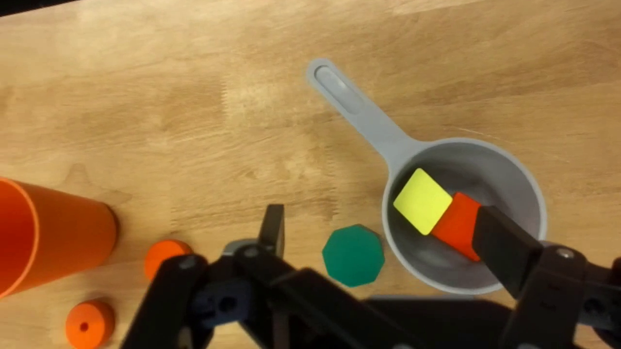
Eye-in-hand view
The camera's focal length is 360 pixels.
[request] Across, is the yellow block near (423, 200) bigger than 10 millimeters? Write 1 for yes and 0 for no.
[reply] 1
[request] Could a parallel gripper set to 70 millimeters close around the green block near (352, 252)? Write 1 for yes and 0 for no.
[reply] 1
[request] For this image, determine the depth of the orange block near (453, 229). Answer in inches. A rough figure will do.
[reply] approximately 9 inches
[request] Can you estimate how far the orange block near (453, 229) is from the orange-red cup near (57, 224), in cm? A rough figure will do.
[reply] approximately 25 centimeters
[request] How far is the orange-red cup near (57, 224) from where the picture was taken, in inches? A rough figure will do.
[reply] approximately 9 inches
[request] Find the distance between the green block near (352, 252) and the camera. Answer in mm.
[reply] approximately 223 millimeters
